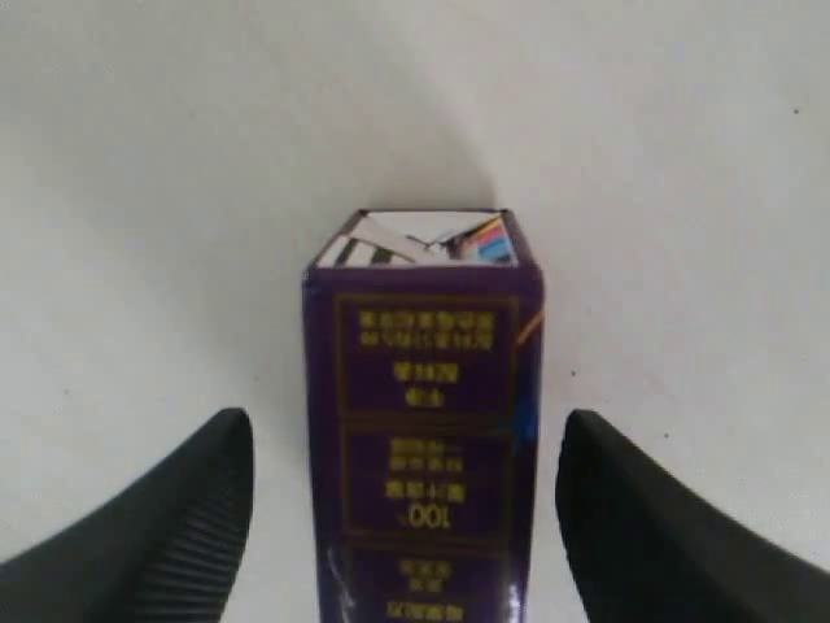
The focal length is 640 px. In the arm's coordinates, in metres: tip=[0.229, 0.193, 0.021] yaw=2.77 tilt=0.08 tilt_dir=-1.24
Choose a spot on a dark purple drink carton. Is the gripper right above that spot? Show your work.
Dark purple drink carton: at (427, 430)
Spot straight below the gripper: (409, 454)
Offset right in the image ≈ 0.003 m
Offset up in the image ≈ 0.019 m
Image right, in the arm's axes = (cos(yaw), sin(yaw)) = (cos(2.77), sin(2.77)) = (-0.932, 0.363)
Image up, in the arm's axes = (-sin(yaw), cos(yaw)) = (-0.363, -0.932)
Move = offset right × image right + offset up × image up = 0.003 × (-0.932, 0.363) + 0.019 × (-0.363, -0.932) = (-0.010, -0.017) m
New position = tip + move = (0.229, 0.193) + (-0.010, -0.017) = (0.219, 0.176) m
Distance to move = √((-0.010)² + (-0.017)²) = 0.01972 m
Lined up (within 0.02 m)? 0.01972 < 0.02, so yes
